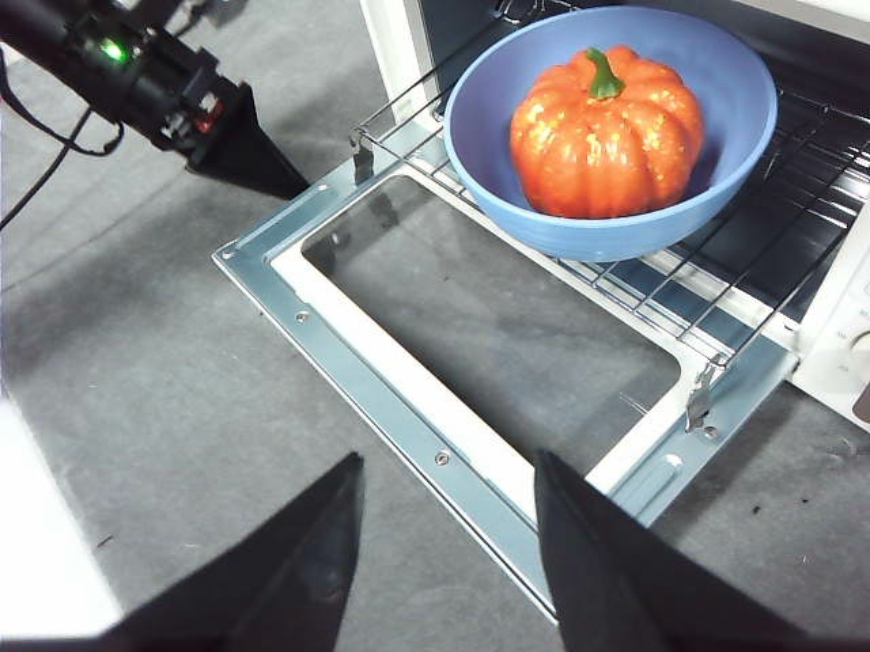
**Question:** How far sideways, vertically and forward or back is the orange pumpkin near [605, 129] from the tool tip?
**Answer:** right by 0.063 m, up by 0.056 m and forward by 0.153 m

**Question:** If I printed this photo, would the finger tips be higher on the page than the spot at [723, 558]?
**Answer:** yes

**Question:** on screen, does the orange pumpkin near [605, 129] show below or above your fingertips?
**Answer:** above

